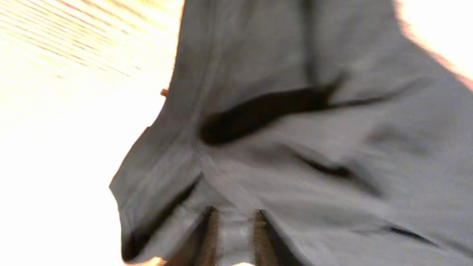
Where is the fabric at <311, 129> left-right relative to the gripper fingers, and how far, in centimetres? 5.3 centimetres right
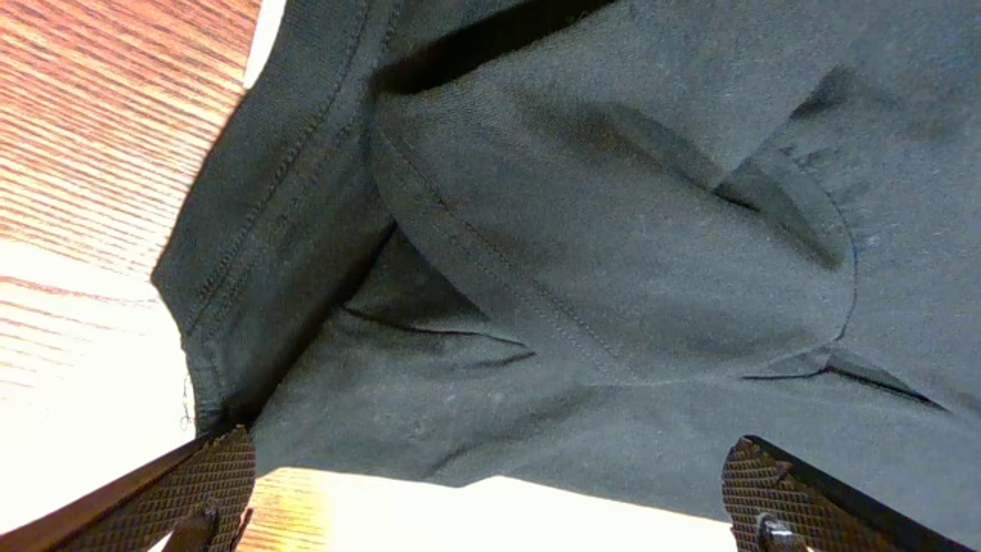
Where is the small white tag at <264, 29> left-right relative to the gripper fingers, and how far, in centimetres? 5.9 centimetres left
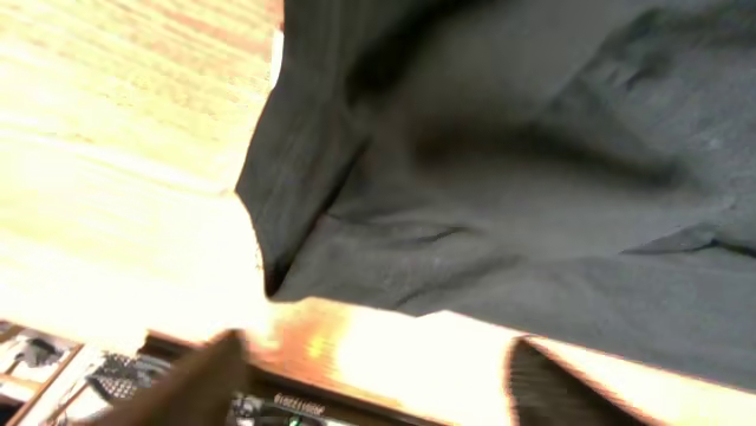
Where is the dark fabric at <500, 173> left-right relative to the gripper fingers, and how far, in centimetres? 6.2 centimetres right
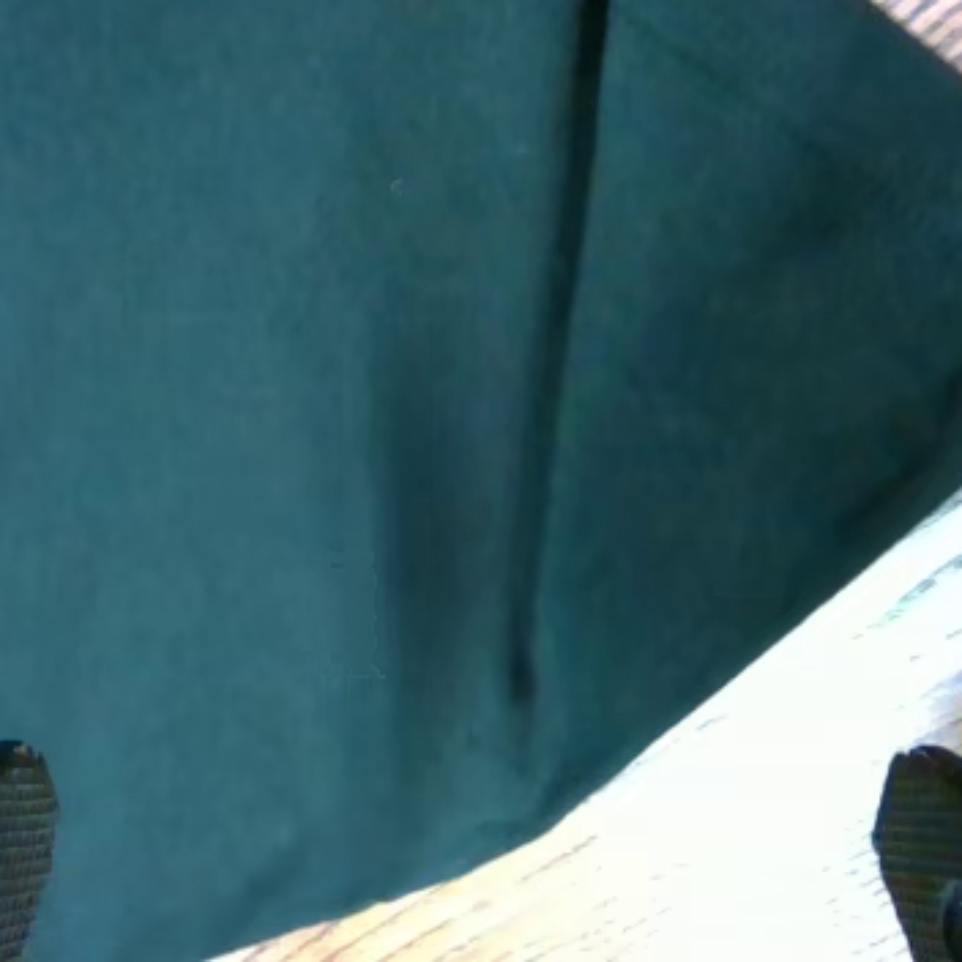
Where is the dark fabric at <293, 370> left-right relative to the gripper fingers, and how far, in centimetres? 3.4 centimetres left
